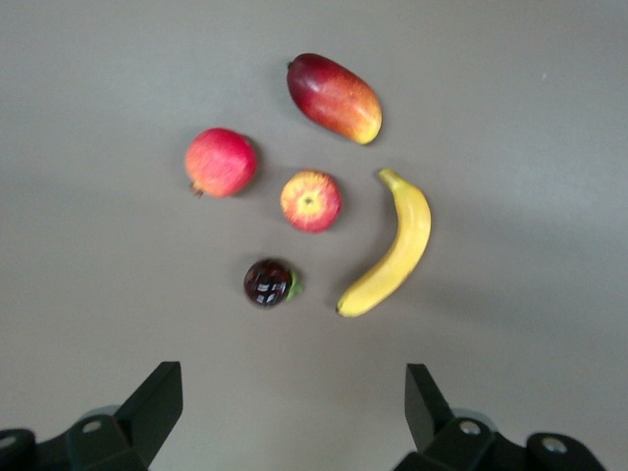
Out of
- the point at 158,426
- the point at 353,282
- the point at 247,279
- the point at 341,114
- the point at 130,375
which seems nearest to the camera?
the point at 158,426

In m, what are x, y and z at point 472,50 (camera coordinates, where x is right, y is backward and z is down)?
(0.179, -0.434, -0.218)

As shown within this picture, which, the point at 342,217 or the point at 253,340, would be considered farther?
the point at 253,340

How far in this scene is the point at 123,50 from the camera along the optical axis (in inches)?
18.02

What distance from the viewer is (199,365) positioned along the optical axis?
0.55 metres

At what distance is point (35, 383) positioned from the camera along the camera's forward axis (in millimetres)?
569

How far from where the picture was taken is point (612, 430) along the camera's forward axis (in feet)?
1.73

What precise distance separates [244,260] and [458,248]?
0.915 ft

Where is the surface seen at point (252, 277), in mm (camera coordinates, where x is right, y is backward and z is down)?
(-79, -465, 46)

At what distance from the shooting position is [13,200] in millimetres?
508

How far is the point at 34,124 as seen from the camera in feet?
1.59

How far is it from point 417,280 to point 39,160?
51.9 cm

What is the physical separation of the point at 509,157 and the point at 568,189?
8.4 cm

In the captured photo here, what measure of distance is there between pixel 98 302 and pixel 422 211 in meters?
0.46

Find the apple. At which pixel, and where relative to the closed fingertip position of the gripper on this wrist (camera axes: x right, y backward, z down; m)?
(311, 201), offset (0.004, -0.256, -0.104)

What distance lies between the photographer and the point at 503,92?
441mm

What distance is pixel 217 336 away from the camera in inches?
21.04

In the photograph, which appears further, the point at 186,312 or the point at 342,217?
the point at 186,312
